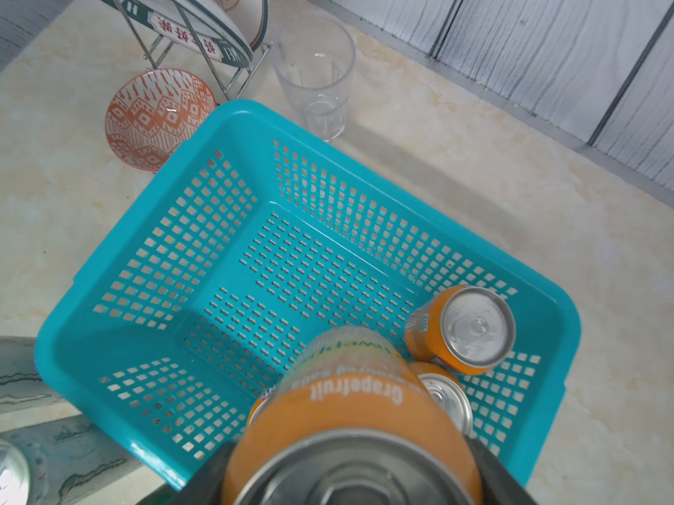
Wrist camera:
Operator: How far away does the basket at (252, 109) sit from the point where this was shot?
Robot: 28.1 cm
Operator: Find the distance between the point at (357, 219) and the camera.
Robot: 30.4 cm
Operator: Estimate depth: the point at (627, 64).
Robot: 31.1 cm
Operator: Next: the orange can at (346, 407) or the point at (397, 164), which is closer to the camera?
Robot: The orange can at (346, 407)
